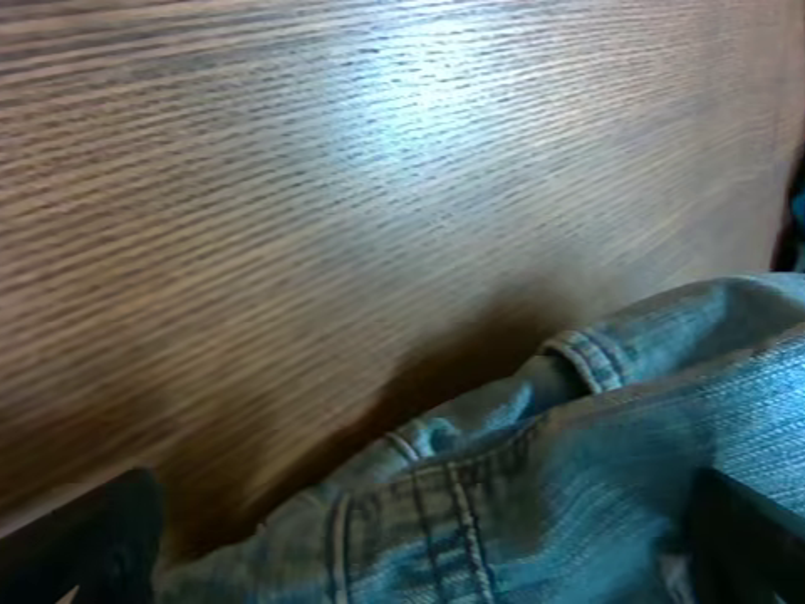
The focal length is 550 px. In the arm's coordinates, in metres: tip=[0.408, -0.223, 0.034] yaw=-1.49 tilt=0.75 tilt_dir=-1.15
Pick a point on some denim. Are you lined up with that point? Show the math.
Denim: at (768, 380)
Where the gripper would land, going straight down: (291, 409)
Offset right in the picture ≈ 0.046 m
Offset up in the picture ≈ 0.021 m
Picture right, in the arm's axes = (cos(yaw), sin(yaw)) = (cos(-1.49), sin(-1.49)) = (0.081, -0.997)
Picture up, in the arm's axes = (-sin(yaw), cos(yaw)) = (0.997, 0.081)
Move = offset right × picture right + offset up × picture up = 0.046 × (0.081, -0.997) + 0.021 × (0.997, 0.081) = (0.025, -0.044) m
New position = tip + move = (0.408, -0.223) + (0.025, -0.044) = (0.433, -0.267) m
Length of the move = √(0.025² + (-0.044)²) = 0.051 m
Lined up (within 0.02 m)? 0.051 ≥ 0.02, so no
